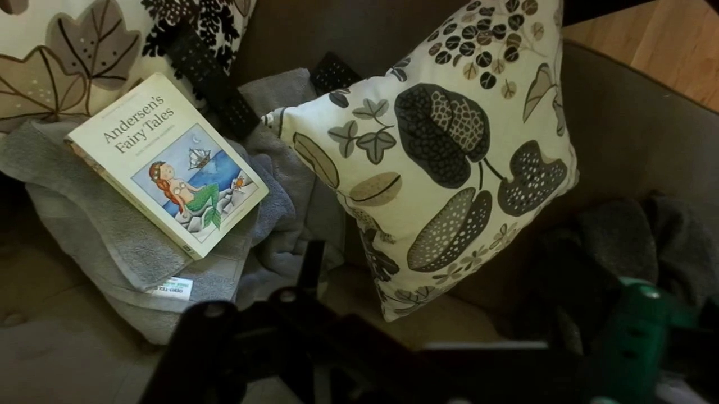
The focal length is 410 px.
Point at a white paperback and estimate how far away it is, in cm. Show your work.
Location: (148, 142)
Edges: (130, 201), (208, 123)
Size in the image = sqrt((208 - 130)**2 + (201 - 123)**2) = 110 px
True size ~ 13.0 cm
Depth = focal length * true size / size in the image = 410 * 13.0 / 110 = 48.5 cm
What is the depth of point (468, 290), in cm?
85.9
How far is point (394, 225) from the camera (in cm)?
51.9
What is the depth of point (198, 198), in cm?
51.4
